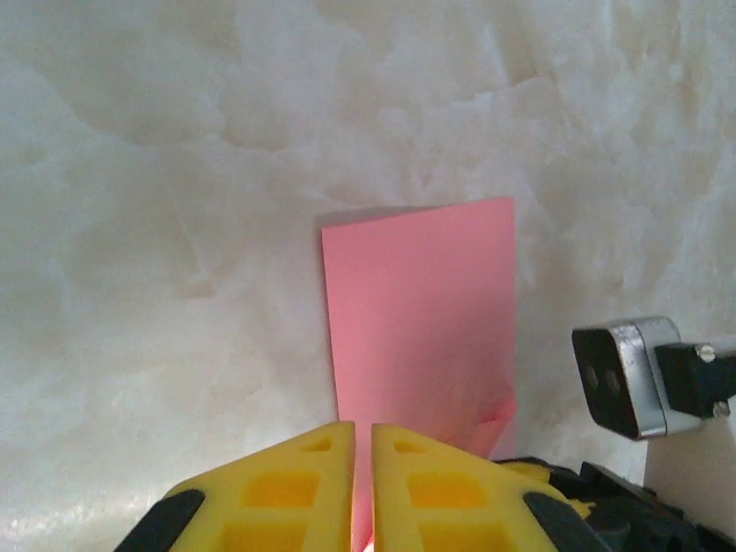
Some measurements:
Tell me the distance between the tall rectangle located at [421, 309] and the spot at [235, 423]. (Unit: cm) 8.0 cm
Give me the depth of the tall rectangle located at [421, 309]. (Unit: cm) 17.7 cm
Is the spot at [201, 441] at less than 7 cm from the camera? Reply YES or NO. NO
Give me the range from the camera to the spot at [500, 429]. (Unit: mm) 217 mm
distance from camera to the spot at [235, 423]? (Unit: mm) 141 mm
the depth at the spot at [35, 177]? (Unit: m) 0.104 m
